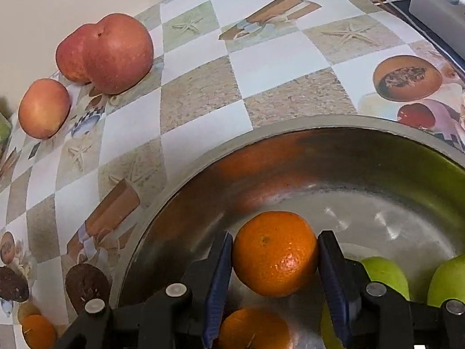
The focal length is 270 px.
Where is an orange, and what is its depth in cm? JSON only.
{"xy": [276, 254], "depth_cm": 10.6}
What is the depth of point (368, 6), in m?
0.221
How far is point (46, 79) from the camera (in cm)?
22.5
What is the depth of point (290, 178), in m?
0.153
